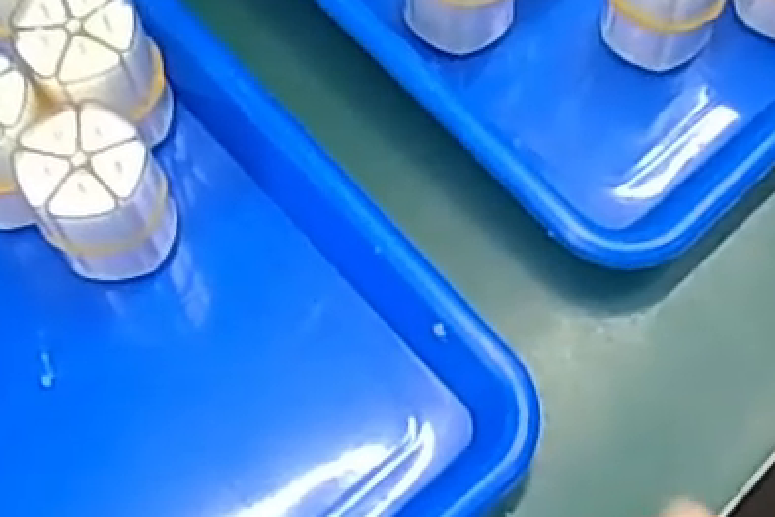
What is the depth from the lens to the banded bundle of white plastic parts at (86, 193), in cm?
38.1
